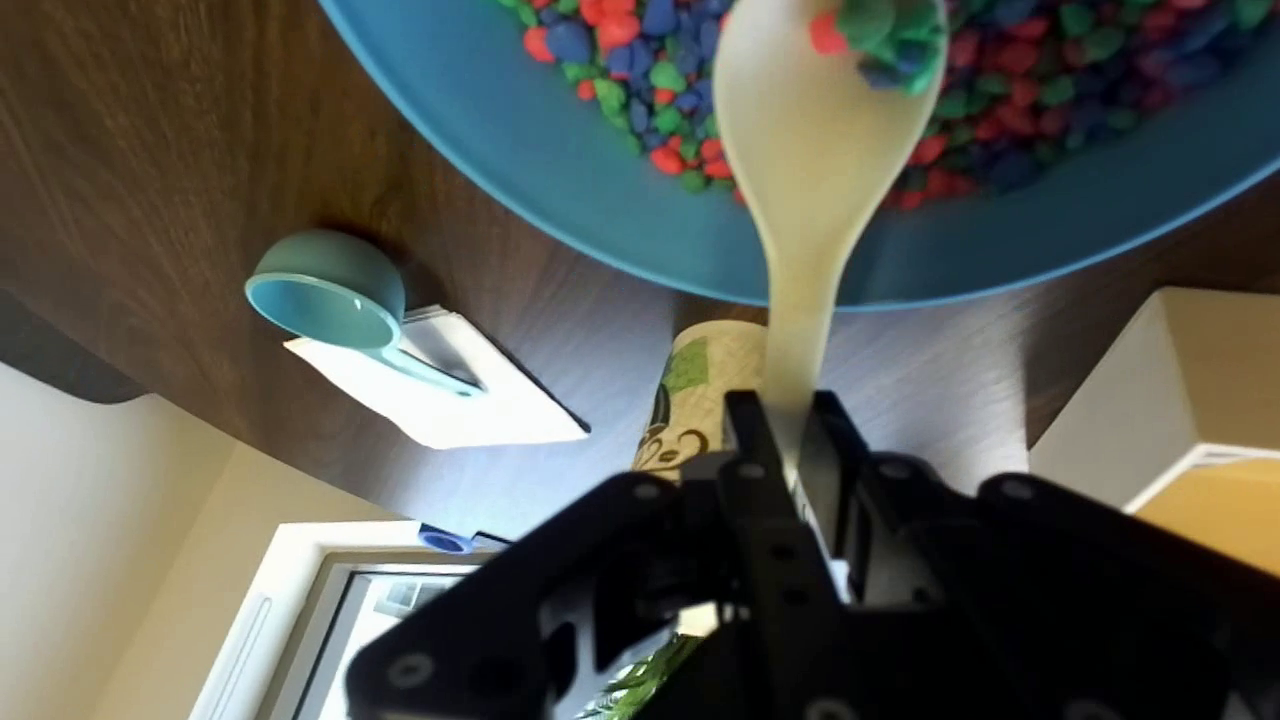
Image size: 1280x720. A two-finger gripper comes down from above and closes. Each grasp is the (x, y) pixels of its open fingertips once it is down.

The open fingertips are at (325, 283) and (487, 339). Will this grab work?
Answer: No

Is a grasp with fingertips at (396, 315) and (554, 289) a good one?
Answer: No

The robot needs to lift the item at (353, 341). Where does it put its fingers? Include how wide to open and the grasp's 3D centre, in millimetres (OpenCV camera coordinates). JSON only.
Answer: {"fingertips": [[239, 225], [447, 275]], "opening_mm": 89, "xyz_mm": [-127, -47, 307]}

